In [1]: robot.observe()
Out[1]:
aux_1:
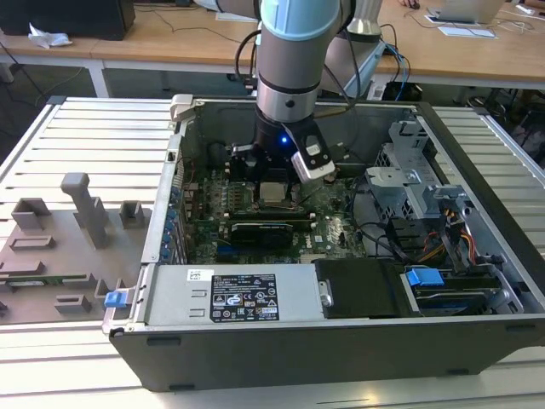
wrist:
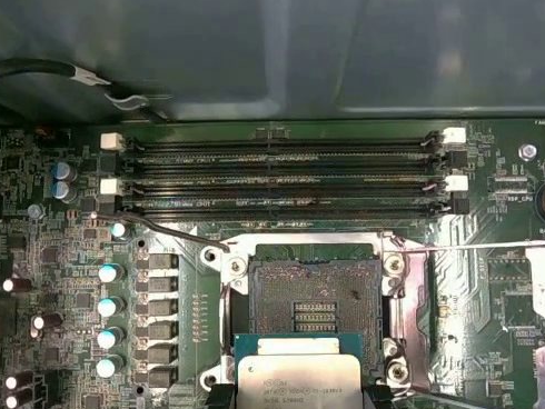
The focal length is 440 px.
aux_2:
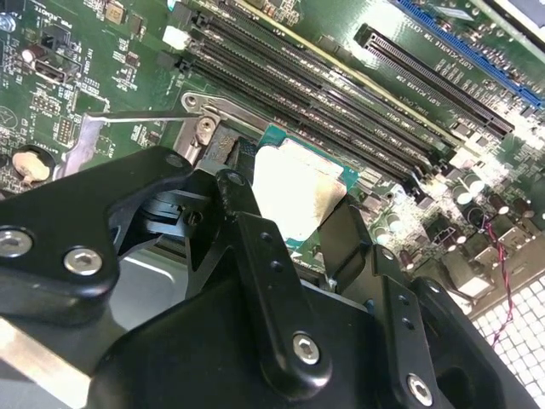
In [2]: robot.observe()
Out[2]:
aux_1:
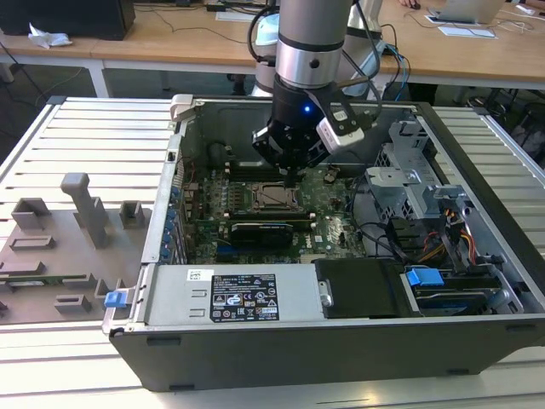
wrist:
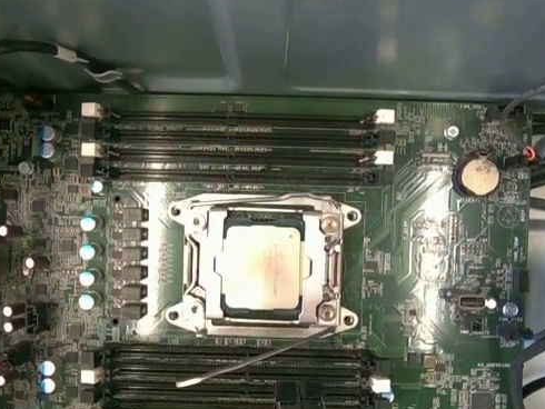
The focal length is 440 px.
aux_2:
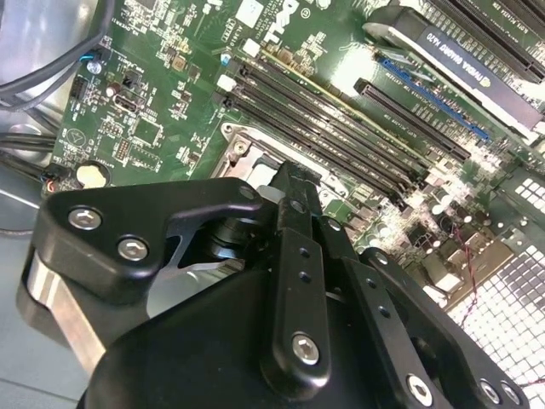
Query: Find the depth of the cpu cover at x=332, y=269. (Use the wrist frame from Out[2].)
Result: ~23 cm
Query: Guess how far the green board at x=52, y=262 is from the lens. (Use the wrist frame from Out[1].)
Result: ~20 cm
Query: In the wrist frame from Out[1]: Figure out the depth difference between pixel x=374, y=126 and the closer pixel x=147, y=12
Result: ~8 cm
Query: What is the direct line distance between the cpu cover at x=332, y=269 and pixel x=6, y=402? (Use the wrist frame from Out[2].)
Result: ~19 cm
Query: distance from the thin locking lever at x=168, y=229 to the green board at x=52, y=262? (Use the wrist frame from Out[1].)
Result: ~6 cm
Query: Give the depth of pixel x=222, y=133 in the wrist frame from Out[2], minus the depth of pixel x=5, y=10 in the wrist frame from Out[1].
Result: 11 cm
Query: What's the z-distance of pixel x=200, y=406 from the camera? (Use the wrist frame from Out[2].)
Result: ~23 cm
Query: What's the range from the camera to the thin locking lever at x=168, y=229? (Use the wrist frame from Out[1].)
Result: ~20 cm
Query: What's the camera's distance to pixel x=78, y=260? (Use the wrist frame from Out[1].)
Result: ~20 cm
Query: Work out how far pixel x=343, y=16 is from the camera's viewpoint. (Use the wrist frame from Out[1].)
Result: ~13 cm
